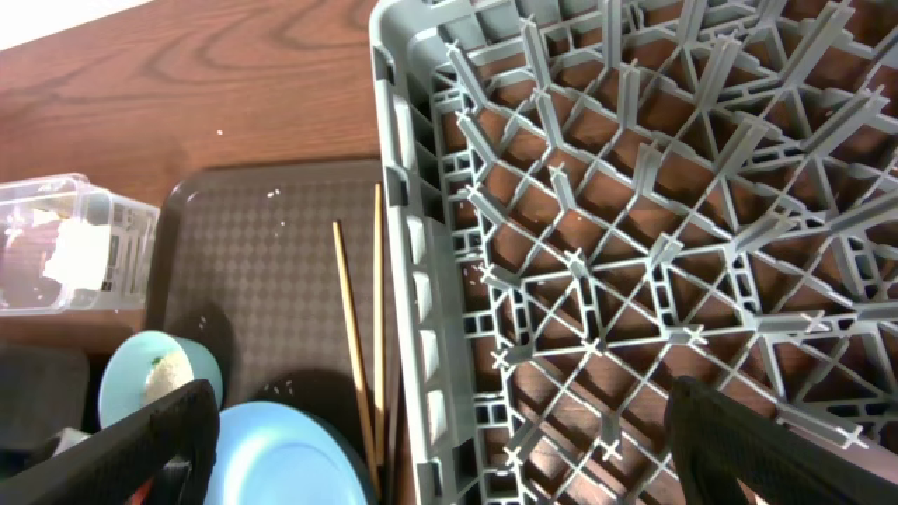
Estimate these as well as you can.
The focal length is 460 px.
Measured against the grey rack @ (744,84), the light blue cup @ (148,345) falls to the left in the image.
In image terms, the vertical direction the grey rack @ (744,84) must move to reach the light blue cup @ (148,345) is down.
